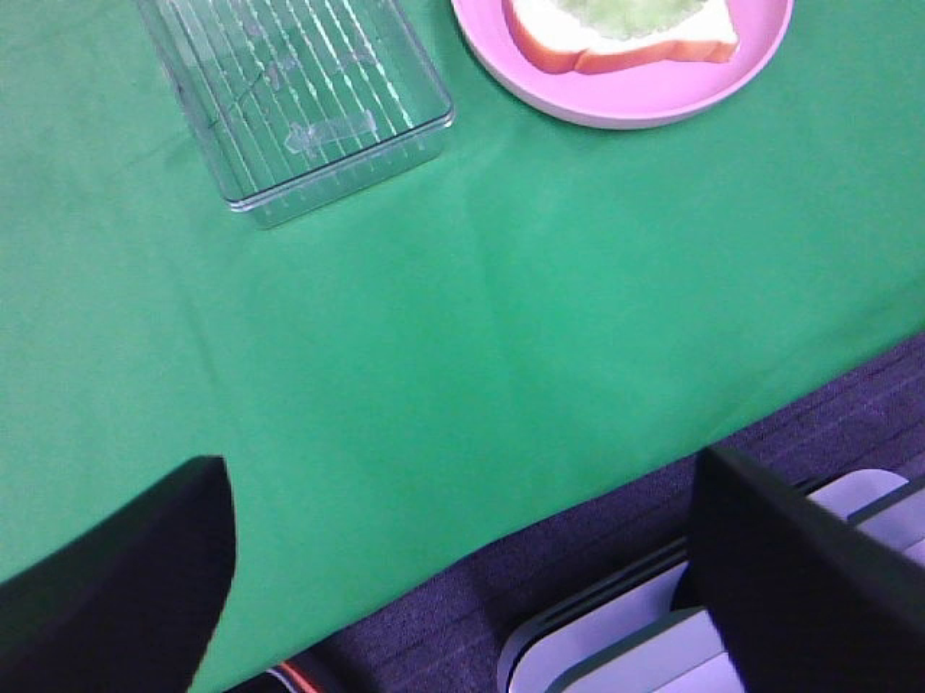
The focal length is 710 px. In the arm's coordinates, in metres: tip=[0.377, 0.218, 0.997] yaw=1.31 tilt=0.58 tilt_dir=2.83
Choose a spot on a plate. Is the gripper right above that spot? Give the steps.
Plate: at (662, 93)
Going straight down, the gripper lands at: (429, 482)
Error right in the picture ≈ 0.136 m
Error up in the picture ≈ 0.235 m
Picture right, in the arm's axes = (cos(yaw), sin(yaw)) = (cos(1.31), sin(1.31)) = (0.258, 0.966)
Picture up, in the arm's axes = (-sin(yaw), cos(yaw)) = (-0.966, 0.258)
Move = error right × picture right + error up × picture up = 0.136 × (0.258, 0.966) + 0.235 × (-0.966, 0.258) = (-0.192, 0.192) m
Target = tip + move = (0.377, 0.218) + (-0.192, 0.192) = (0.185, 0.410) m
Length of the move = √((-0.192)² + 0.192²) = 0.272 m
Lined up (within 0.02 m)? 0.272 ≥ 0.02, so no
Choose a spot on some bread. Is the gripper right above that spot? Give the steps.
Bread: at (554, 39)
Going straight down, the gripper lands at: (429, 482)
Error right in the picture ≈ 0.067 m
Error up in the picture ≈ 0.259 m
Picture right, in the arm's axes = (cos(yaw), sin(yaw)) = (cos(1.31), sin(1.31)) = (0.258, 0.966)
Picture up, in the arm's axes = (-sin(yaw), cos(yaw)) = (-0.966, 0.258)
Move = error right × picture right + error up × picture up = 0.067 × (0.258, 0.966) + 0.259 × (-0.966, 0.258) = (-0.233, 0.132) m
Target = tip + move = (0.377, 0.218) + (-0.233, 0.132) = (0.144, 0.350) m
Length of the move = √((-0.233)² + 0.132²) = 0.268 m
Lined up (within 0.02 m)? 0.268 ≥ 0.02, so no
